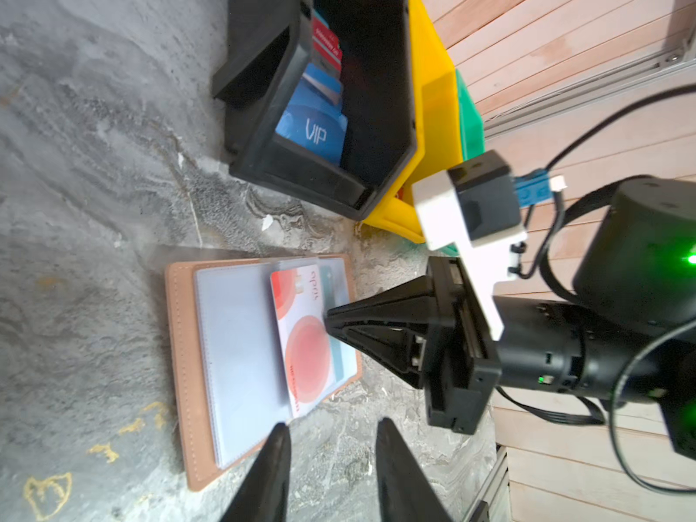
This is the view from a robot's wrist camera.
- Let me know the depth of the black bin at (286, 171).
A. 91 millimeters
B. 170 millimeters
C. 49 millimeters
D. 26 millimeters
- B. 170 millimeters
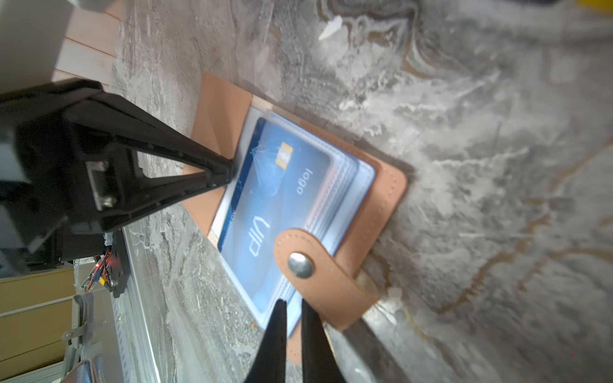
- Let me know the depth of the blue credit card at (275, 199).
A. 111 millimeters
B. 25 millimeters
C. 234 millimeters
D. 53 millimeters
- A. 111 millimeters
